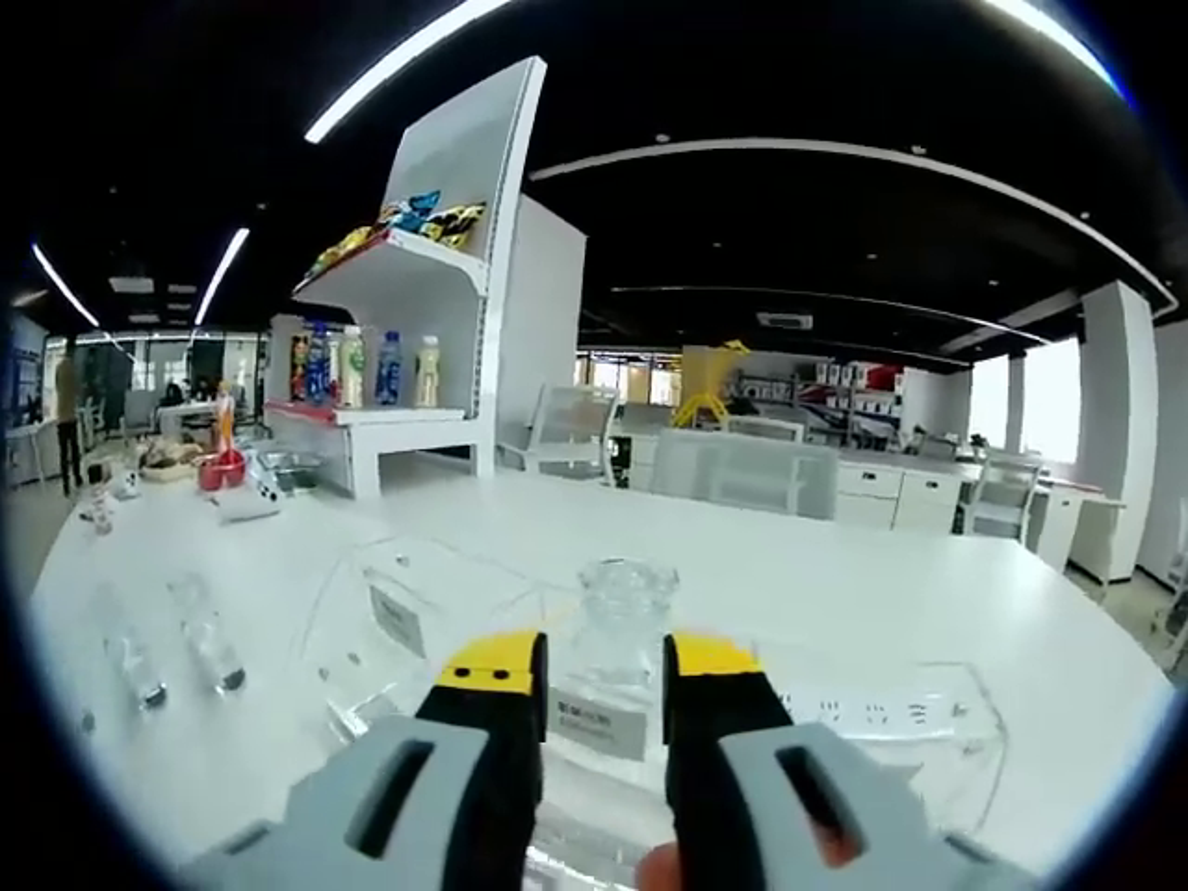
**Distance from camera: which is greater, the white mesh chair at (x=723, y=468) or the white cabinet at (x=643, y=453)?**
the white cabinet

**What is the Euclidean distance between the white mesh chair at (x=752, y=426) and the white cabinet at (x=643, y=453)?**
68.1 centimeters

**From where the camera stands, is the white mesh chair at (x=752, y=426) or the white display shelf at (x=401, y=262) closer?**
the white display shelf

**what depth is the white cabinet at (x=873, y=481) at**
176.3 centimeters

